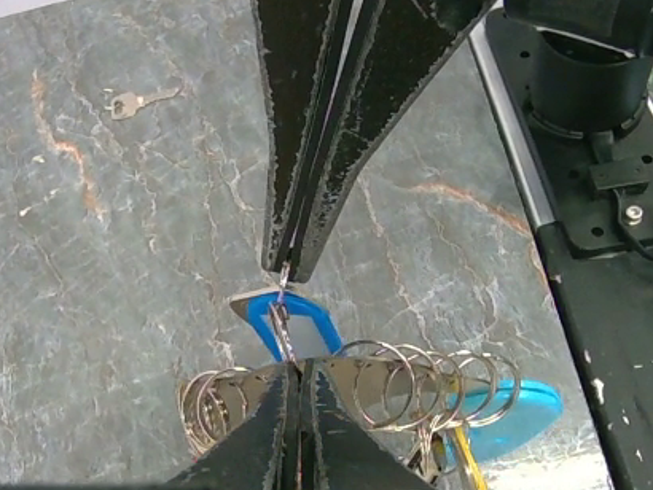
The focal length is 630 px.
For this image, is the surface at [160, 183] less than 8 inches away from the camera? No.
Which lies at a shorter distance from the camera: the surface at [408, 482] or the surface at [69, 126]? The surface at [408, 482].
The surface at [628, 77] is how far from the camera (inches)? A rough figure will do. Approx. 13 inches.
Say how far the surface at [408, 482] is from the surface at [160, 183]. I need it in inches. A rough figure will do. Approx. 15 inches.
What's the depth of the surface at [45, 382] in this frame (inches)? A rough figure will do. Approx. 14 inches.
Determine whether the surface at [532, 233] is located at a distance greater than 30 inches from the camera. No.
